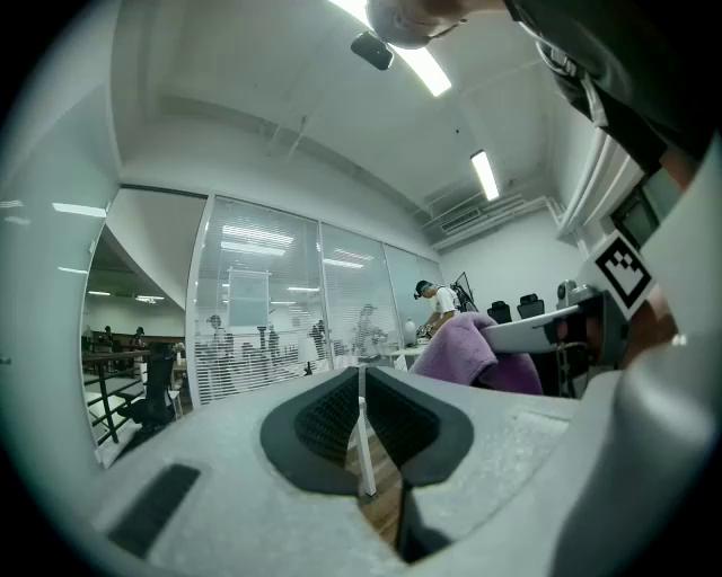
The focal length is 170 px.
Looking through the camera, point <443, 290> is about 174.6 cm away.
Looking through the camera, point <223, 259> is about 107.0 cm away.
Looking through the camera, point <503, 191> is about 259.9 cm away.
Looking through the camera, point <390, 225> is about 278.3 cm away.
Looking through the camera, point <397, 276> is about 252.1 cm away.
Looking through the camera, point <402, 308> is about 241.1 cm away.
